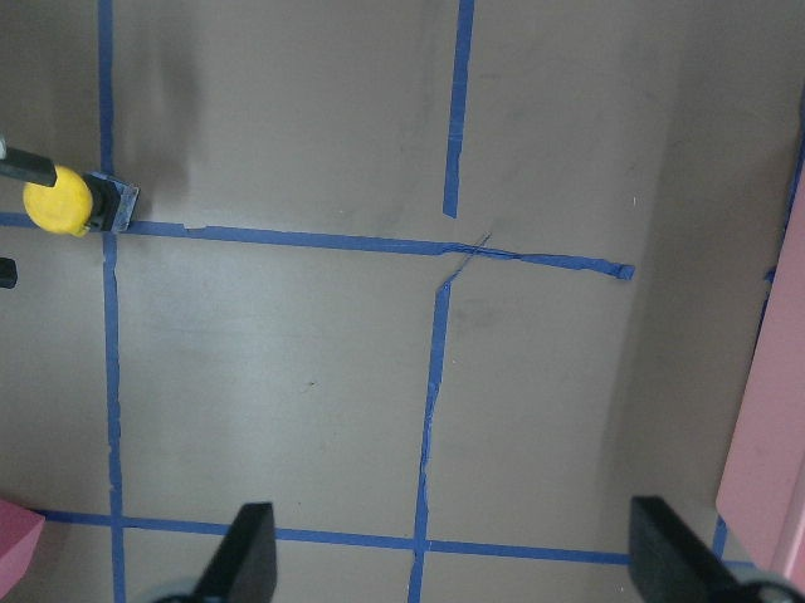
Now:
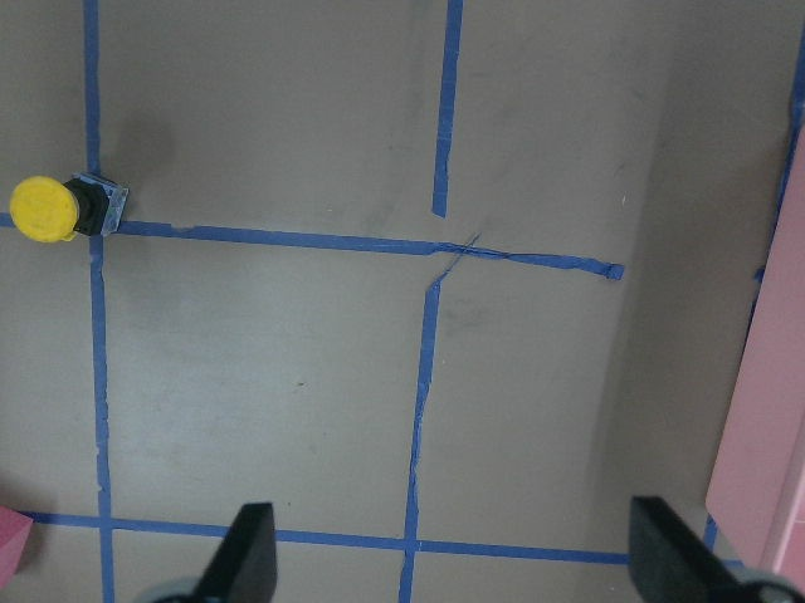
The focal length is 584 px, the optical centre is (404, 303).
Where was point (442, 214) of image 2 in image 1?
[452, 214]
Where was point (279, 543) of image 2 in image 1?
[287, 542]
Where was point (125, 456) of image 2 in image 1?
[136, 455]
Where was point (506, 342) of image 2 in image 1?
[516, 342]
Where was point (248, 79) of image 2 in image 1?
[260, 81]
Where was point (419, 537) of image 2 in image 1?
[429, 536]
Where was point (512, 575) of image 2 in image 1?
[521, 576]
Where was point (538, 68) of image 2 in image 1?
[549, 69]
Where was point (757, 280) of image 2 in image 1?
[768, 281]
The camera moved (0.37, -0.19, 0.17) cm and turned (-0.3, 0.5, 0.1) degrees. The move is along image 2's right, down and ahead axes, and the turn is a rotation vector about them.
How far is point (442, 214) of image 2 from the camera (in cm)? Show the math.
Same point in image 1: (452, 214)
Lens distortion: small
Without the rotation = (452, 214) rotated by (0.3, -0.5, -0.1) degrees = (447, 211)
Disparity in x = 447 − 442 = 5 px, too small to triangulate
Depth ≈ 40.9 cm
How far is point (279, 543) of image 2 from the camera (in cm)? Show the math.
Same point in image 1: (287, 542)
Lens distortion: small
Without the rotation = (287, 542) rotated by (0.3, -0.5, -0.1) degrees = (282, 539)
Disparity in y = 539 − 543 = -4 px, too small to triangulate
Depth ≈ 46.3 cm
